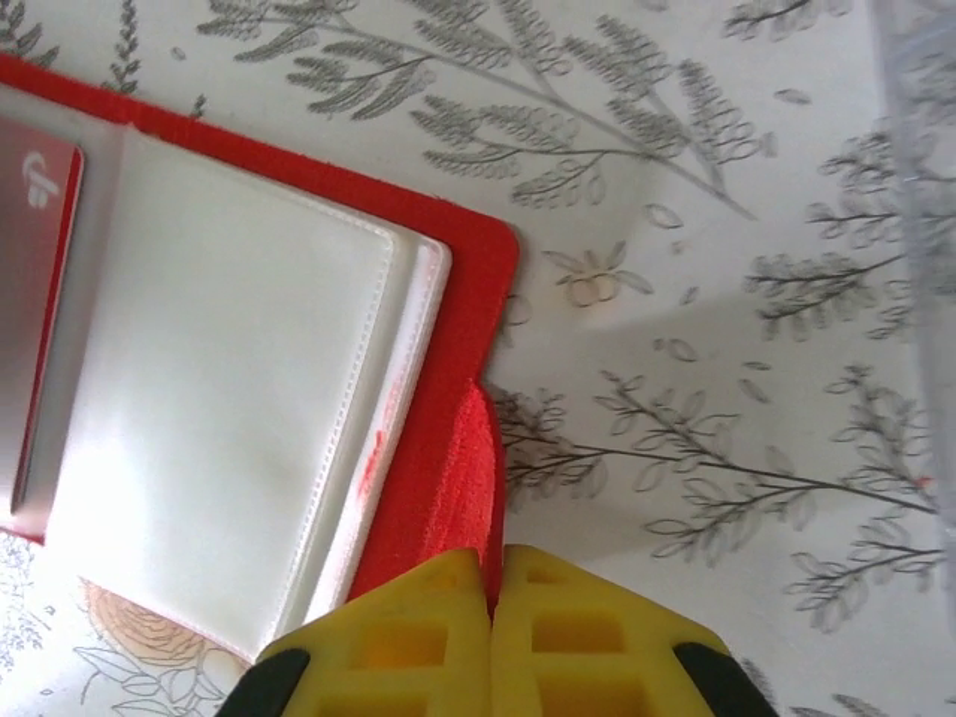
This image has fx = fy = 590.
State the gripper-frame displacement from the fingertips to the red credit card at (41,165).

left by 9.2 centimeters, up by 5.7 centimeters and forward by 5.7 centimeters

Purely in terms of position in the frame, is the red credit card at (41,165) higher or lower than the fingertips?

higher

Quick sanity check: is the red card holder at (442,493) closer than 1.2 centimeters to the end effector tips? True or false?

false

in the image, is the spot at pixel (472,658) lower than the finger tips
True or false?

true

